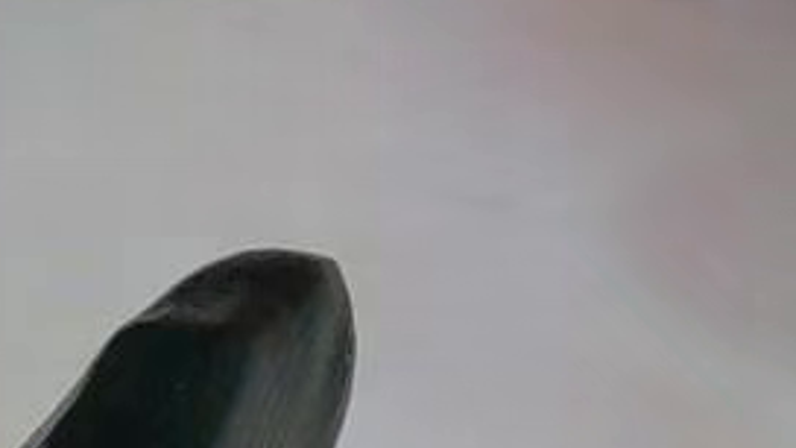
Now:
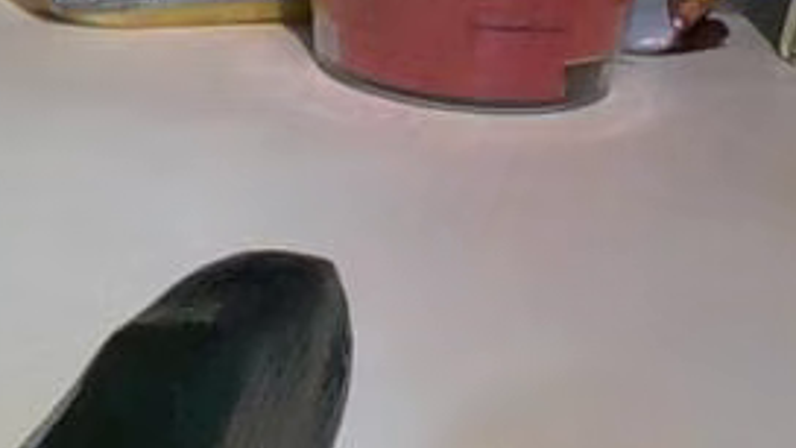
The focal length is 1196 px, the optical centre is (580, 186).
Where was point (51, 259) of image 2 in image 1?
[236, 50]
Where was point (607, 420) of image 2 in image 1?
[781, 190]
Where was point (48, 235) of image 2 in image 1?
[228, 33]
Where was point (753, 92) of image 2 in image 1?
out of view
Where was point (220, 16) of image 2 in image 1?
out of view
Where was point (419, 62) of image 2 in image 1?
out of view
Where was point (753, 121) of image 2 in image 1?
out of view
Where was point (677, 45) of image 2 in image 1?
out of view
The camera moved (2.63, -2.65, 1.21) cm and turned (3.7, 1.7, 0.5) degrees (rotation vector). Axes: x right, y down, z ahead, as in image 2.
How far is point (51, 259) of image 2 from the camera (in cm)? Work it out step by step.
Same point in image 1: (236, 50)
Lens distortion: small
Without the rotation = (236, 50) rotated by (-3.7, -1.7, -0.5) degrees = (198, 130)
Parallax in x = 198 − 51 = 147 px
Pixels from centre = 198 − 580 = -382 px
Depth = (focal length × move right − pixels from centre × move ahead) / parallax = (1196 × 2.63 − (-382) × 1.21) / 147 = (3145.48 − (-462.22)) / 147 = 3607.7 / 147 = 24.5 cm
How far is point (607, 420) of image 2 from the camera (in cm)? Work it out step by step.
Same point in image 1: (781, 190)
Lens distortion: small
Without the rotation = (781, 190) rotated by (-3.7, -1.7, -0.5) degrees = (745, 266)
Parallax in y = 266 − 420 = -154 px
Pixels from centre = 266 − 186 = 80 px
Depth = (focal length × move down − pixels from centre × move ahead) / parallax = (1196 × (-2.65) − 80 × 1.21) / (-154) = (-3169.4 − 96.8) / (-154) = -3266.2 / (-154) = 21.2 cm
